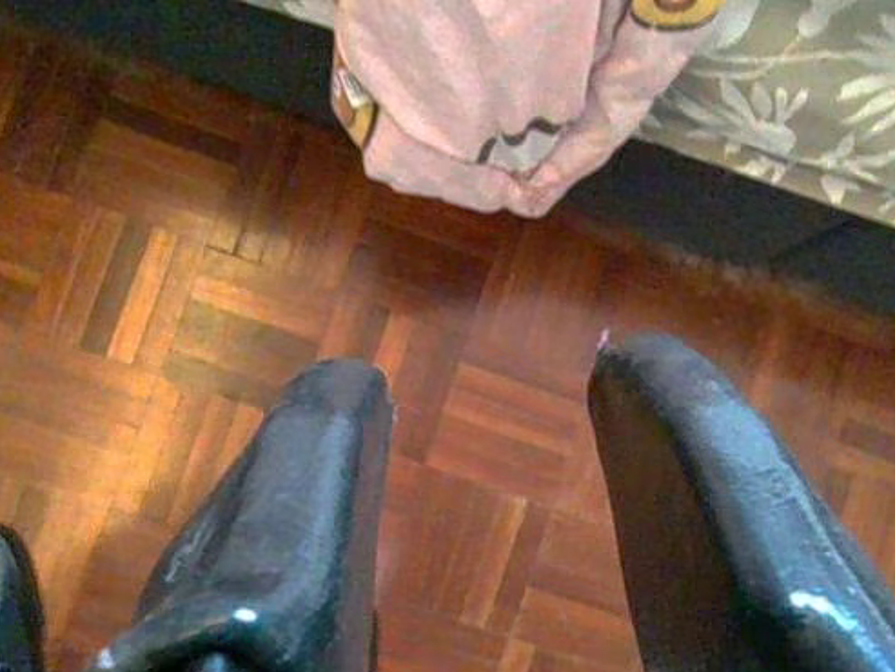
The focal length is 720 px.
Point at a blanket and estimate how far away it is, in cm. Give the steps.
Position in the image: (480, 93)
Endpoints: (334, 108), (649, 108)
Apparent size = 649 - 334 = 315 px
Real size ≈ 20.0 cm
Distance = focal length · real size / apparent size = 720 · 20.0 / 315 = 45.7 cm
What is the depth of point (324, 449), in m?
0.07
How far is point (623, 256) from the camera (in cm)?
72.7
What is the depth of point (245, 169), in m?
0.69
